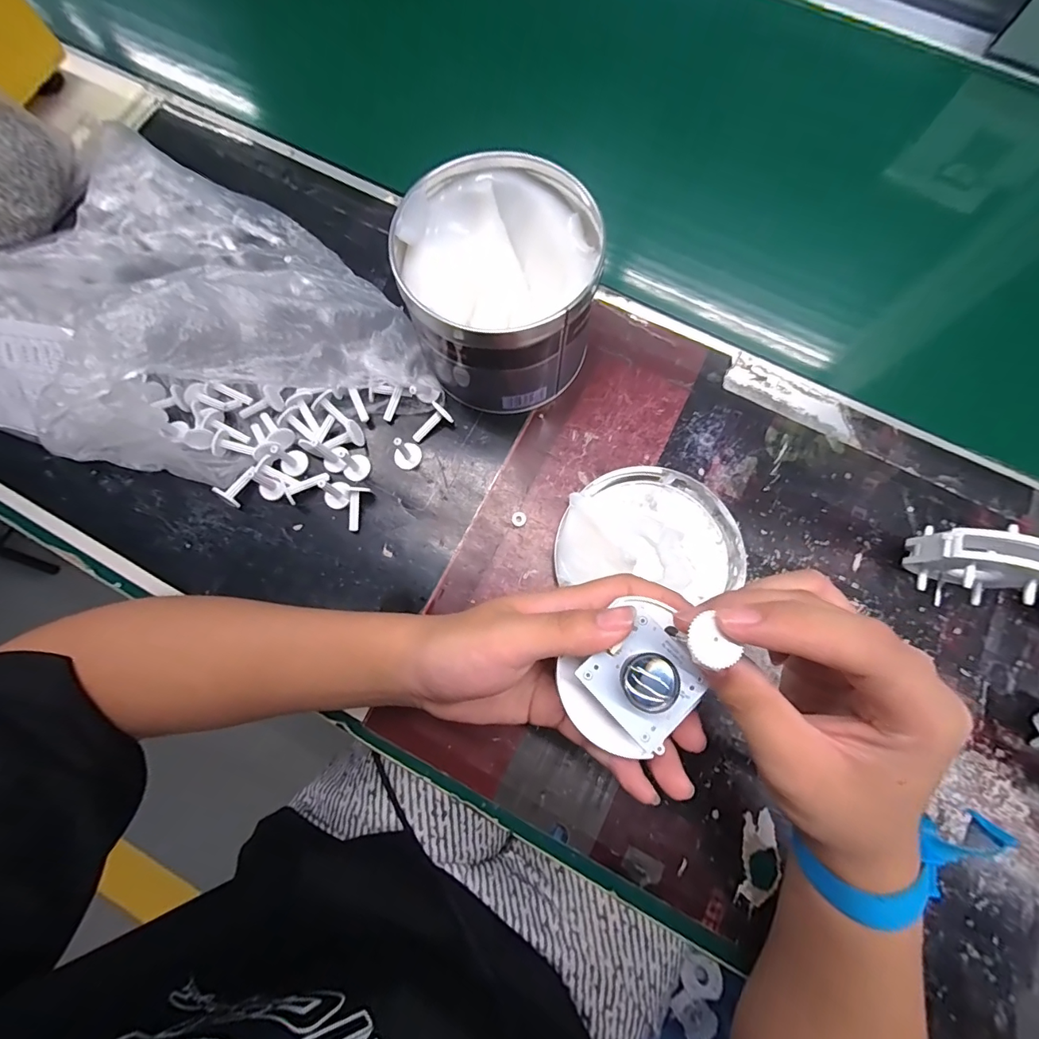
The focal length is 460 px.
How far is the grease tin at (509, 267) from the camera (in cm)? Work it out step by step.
Edge pixels: (495, 151), (495, 414)
Physical span ≈ 18.5 cm
Span in the image = 414 - 151 = 263 px
Depth = focal length · physical span / span in the image = 460 · 18.5 / 263 = 32.4 cm
